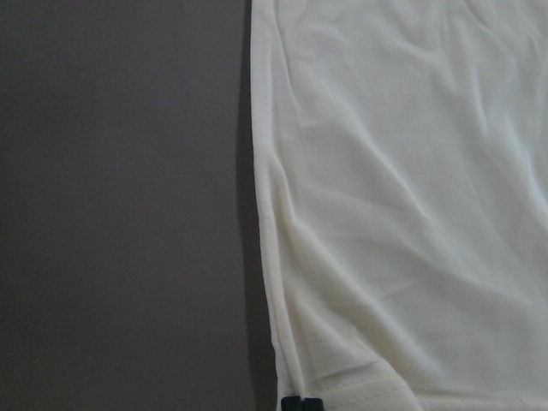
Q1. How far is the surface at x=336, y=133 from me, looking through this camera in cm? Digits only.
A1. 18.3

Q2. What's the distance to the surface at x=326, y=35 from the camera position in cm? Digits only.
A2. 18.8

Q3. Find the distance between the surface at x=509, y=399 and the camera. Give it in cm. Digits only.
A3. 18.4

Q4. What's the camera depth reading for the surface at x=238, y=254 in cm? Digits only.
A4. 17.0

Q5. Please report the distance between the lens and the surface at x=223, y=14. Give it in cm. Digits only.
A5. 18.0

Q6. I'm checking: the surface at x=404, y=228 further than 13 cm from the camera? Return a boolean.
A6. True

